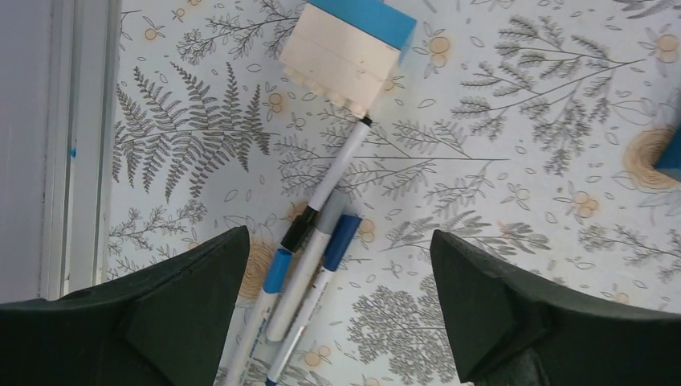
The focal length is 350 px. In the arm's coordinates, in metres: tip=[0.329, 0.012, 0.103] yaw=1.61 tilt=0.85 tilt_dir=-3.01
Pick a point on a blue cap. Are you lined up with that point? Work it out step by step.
Blue cap: pixel (344, 240)
Going straight down, the gripper lands at: (351, 220)
Offset right in the picture ≈ -0.006 m
Offset up in the picture ≈ -0.013 m
Picture right, in the arm's axes = (cos(yaw), sin(yaw)) = (cos(1.61), sin(1.61)) = (-0.039, 0.999)
Picture up, in the arm's axes = (-sin(yaw), cos(yaw)) = (-0.999, -0.039)
Move = offset right × picture right + offset up × picture up = -0.006 × (-0.039, 0.999) + (-0.013) × (-0.999, -0.039) = (0.013, -0.005) m
Goal = tip + move = (0.329, 0.012) + (0.013, -0.005) = (0.342, 0.007) m
Distance to move = √(0.013² + (-0.005)²) = 0.014 m
Lined up (within 0.02 m)? 0.014 < 0.02, so yes
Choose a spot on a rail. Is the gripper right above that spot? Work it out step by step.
Rail: pixel (73, 145)
Going straight down, the gripper lands at: (351, 220)
Offset right in the picture ≈ -0.221 m
Offset up in the picture ≈ 0.054 m
Picture right, in the arm's axes = (cos(yaw), sin(yaw)) = (cos(1.61), sin(1.61)) = (-0.039, 0.999)
Picture up, in the arm's axes = (-sin(yaw), cos(yaw)) = (-0.999, -0.039)
Move = offset right × picture right + offset up × picture up = -0.221 × (-0.039, 0.999) + 0.054 × (-0.999, -0.039) = (-0.045, -0.223) m
Goal = tip + move = (0.329, 0.012) + (-0.045, -0.223) = (0.284, -0.211) m
Distance to move = √((-0.045)² + (-0.223)²) = 0.227 m
Lined up (within 0.02 m)? 0.227 ≥ 0.02, so no
